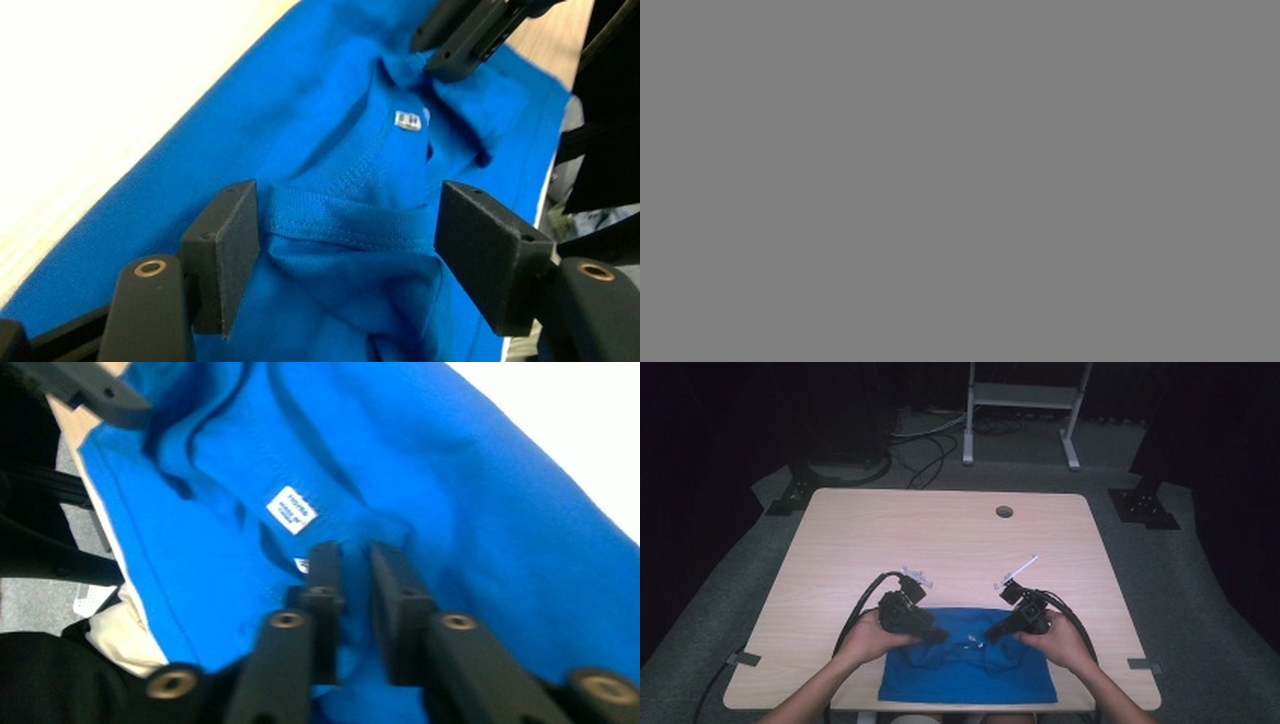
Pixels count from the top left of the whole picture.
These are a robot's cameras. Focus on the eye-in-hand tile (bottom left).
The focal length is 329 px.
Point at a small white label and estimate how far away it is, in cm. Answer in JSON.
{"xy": [292, 510], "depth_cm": 12.8}
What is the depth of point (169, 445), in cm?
17.8
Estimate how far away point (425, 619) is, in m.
0.07
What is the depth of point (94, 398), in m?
0.11
